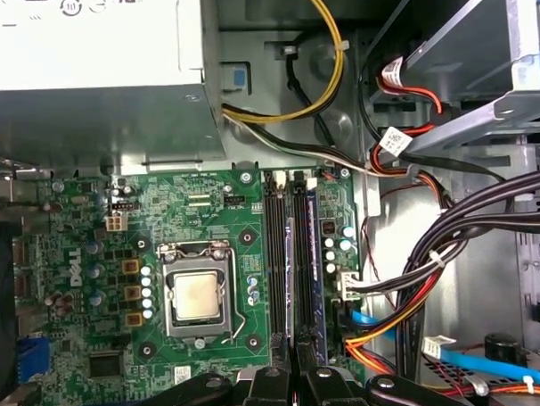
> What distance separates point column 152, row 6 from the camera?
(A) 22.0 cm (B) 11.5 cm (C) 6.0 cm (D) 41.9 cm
B
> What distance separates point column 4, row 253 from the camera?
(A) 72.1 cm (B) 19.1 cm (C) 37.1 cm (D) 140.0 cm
B
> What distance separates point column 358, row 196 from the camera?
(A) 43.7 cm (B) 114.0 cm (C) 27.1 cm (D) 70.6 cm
C
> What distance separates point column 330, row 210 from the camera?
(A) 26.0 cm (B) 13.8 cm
A
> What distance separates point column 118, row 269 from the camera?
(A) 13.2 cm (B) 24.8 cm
B
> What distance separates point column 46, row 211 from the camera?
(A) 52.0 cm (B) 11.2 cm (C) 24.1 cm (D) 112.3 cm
C
